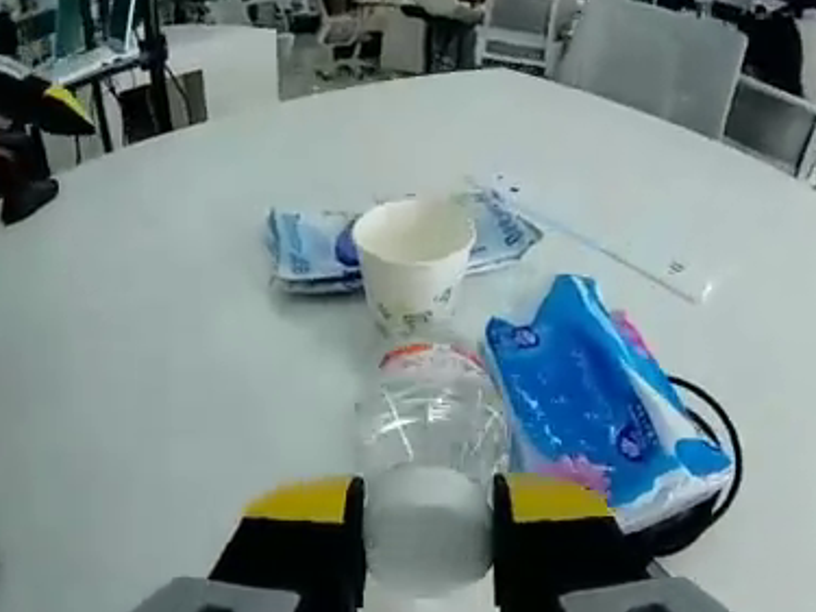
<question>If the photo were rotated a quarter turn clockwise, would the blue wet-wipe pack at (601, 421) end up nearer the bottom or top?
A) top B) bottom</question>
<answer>B</answer>
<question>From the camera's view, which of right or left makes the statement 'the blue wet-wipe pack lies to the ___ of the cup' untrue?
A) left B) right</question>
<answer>A</answer>
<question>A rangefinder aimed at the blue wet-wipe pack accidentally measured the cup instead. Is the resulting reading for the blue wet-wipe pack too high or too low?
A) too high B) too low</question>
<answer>A</answer>
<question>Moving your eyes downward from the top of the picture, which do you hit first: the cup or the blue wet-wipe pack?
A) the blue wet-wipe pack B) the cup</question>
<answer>B</answer>
